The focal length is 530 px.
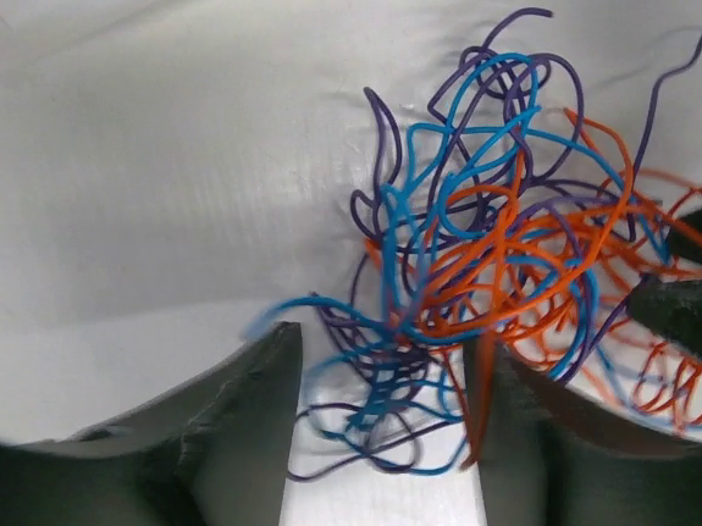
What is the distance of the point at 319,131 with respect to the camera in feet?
0.555

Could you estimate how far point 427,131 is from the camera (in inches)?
6.89

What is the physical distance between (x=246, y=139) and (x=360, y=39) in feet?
0.158

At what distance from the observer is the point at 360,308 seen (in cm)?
17.9

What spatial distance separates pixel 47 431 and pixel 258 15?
0.142 meters

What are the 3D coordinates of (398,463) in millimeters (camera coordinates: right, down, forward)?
(17, 73, 191)

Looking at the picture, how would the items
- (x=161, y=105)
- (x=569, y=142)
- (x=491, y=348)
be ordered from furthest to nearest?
(x=569, y=142) > (x=161, y=105) > (x=491, y=348)

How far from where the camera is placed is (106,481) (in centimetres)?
4.9

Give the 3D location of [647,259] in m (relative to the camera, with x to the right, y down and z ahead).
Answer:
(0.109, -0.001, 0.188)

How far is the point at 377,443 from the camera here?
188 millimetres

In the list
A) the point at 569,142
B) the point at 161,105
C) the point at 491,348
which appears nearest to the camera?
the point at 491,348

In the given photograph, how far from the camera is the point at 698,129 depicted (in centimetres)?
19.5

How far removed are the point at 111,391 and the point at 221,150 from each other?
3.23 inches

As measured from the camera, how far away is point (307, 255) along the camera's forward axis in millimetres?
174

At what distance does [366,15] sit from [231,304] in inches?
3.97

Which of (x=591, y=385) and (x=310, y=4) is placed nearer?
(x=310, y=4)

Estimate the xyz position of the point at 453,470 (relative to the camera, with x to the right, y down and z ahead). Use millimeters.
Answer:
(38, 78, 195)

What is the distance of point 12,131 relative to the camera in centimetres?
15.4

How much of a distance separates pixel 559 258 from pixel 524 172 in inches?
1.27

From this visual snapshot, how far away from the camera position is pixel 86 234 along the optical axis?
0.161 metres

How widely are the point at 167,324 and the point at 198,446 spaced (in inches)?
4.15

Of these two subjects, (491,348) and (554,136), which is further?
(554,136)

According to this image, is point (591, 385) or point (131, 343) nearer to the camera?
point (131, 343)
